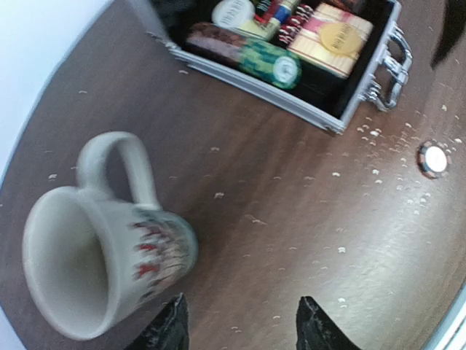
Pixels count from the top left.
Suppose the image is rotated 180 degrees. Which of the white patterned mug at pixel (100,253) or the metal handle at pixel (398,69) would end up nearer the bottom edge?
the metal handle

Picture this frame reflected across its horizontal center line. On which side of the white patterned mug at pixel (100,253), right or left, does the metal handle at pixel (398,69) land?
right

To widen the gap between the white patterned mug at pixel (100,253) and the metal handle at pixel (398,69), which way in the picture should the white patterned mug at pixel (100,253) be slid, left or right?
left

